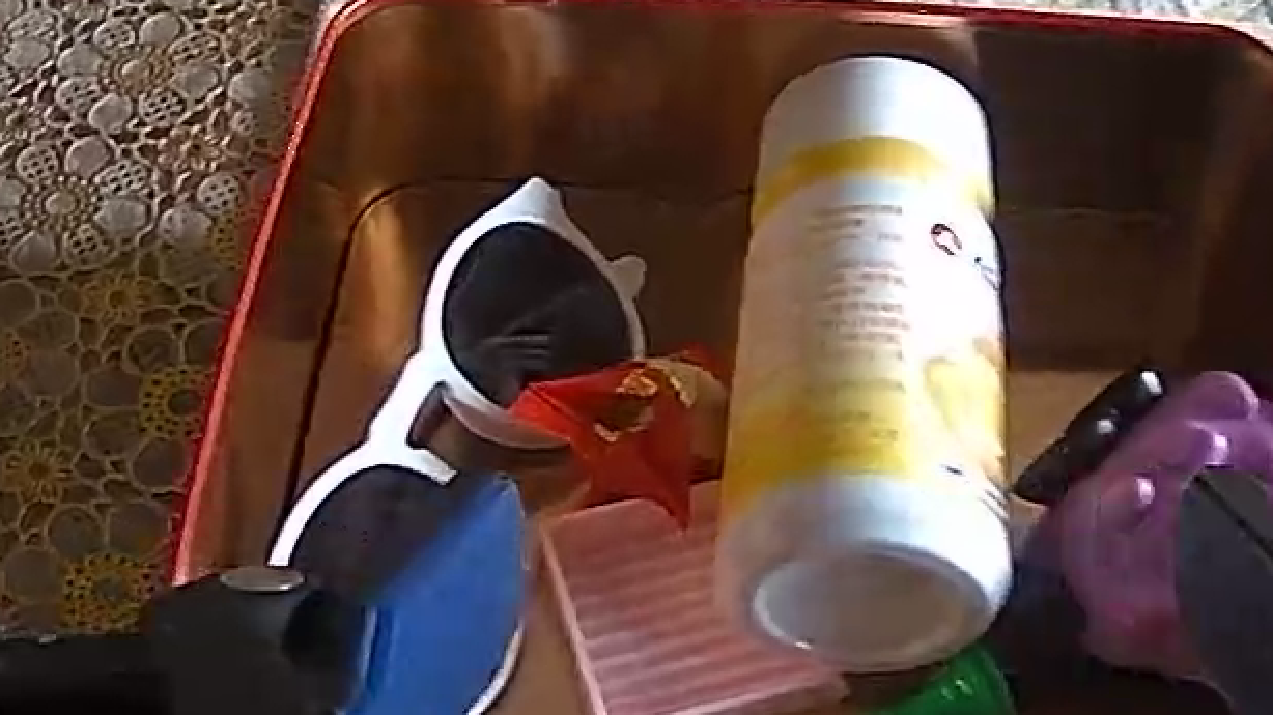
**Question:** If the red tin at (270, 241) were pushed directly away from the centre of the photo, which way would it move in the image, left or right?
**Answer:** left

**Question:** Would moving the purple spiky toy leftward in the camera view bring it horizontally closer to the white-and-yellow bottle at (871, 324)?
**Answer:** yes

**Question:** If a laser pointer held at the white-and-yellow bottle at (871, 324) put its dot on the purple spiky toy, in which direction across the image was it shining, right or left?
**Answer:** right

